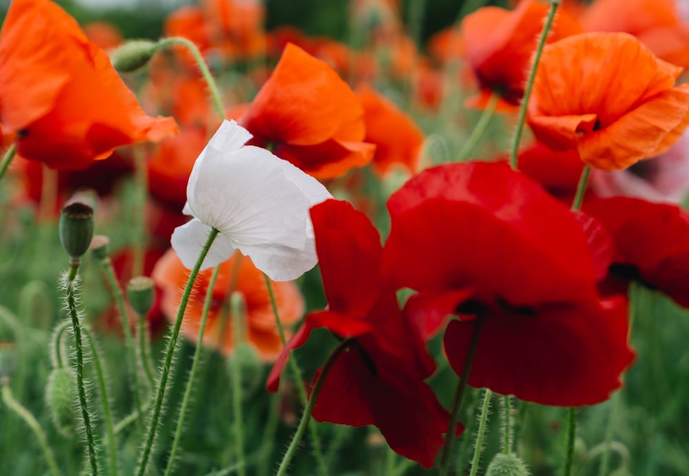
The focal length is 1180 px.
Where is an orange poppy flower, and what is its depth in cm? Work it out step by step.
Position in the image: (216, 316)
Edge pixels: (154, 280), (297, 320)
Span in the image = √((297 - 154)² + (320 - 280)²) = 148 px
Physical span ≈ 6.9 cm
Depth = focal length · physical span / span in the image = 1180 · 6.9 / 148 = 55.0 cm
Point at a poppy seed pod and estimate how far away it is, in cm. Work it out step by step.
Position in the image: (76, 229)
Edge pixels: (74, 257), (77, 202)
Span in the image = √((77 - 74)² + (257 - 202)²) = 55 px
Physical span ≈ 1.6 cm
Depth = focal length · physical span / span in the image = 1180 · 1.6 / 55 = 34.3 cm
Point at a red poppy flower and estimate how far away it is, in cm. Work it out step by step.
Position in the image: (375, 344)
Edge pixels: (324, 202), (425, 466)
Span in the image = √((425 - 324)² + (466 - 202)²) = 283 px
Physical span ≈ 7.1 cm
Depth = focal length · physical span / span in the image = 1180 · 7.1 / 283 = 29.6 cm
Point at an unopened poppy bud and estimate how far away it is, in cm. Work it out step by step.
Position in the image: (62, 400)
Edge pixels: (58, 367), (66, 436)
Span in the image = √((66 - 58)² + (436 - 367)²) = 69 px
Physical span ≈ 2.2 cm
Depth = focal length · physical span / span in the image = 1180 · 2.2 / 69 = 37.6 cm
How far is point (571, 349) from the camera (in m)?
0.293
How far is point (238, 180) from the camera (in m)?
0.309
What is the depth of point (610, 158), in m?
0.338
